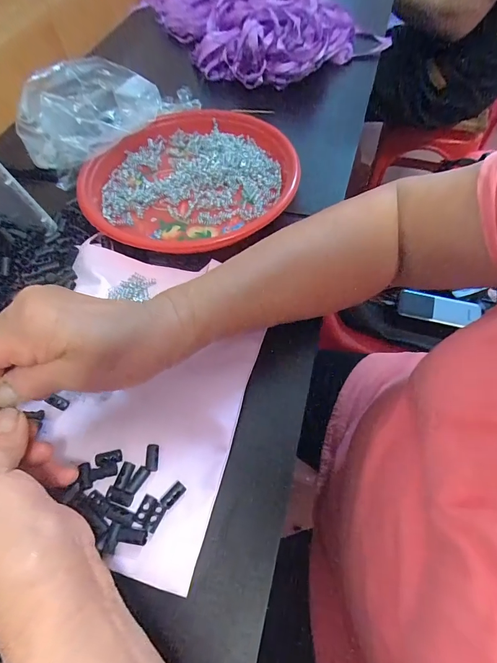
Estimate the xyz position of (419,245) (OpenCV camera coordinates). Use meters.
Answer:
(0.136, -0.069, 0.280)

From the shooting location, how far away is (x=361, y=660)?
27.9 centimetres

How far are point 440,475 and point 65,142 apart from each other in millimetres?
469

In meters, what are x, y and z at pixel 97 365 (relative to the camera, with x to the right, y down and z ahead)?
(-0.085, 0.019, 0.198)

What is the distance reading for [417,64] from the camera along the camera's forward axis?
73.4 centimetres

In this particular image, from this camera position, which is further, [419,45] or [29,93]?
[419,45]

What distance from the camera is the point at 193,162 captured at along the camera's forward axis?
1.379 ft

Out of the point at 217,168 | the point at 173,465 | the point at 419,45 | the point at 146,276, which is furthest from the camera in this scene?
the point at 419,45

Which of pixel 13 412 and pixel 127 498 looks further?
pixel 127 498

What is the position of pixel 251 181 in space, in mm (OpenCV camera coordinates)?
(3, -170, 399)

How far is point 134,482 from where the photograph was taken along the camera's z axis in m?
0.252

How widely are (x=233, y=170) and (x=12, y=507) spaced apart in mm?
371

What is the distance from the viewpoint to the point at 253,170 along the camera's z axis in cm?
40.4

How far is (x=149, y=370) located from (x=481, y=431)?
0.202 metres

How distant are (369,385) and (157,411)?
280mm

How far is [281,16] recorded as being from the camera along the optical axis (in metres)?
0.473

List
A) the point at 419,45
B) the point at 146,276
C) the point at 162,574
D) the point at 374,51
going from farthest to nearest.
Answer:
1. the point at 419,45
2. the point at 374,51
3. the point at 146,276
4. the point at 162,574

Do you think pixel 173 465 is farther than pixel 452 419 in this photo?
Yes

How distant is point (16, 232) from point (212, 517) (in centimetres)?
33.3

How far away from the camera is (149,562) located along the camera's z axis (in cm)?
23.3

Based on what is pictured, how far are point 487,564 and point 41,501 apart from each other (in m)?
0.223

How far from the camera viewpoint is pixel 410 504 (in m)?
0.235

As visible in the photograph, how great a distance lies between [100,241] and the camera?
36.6 cm
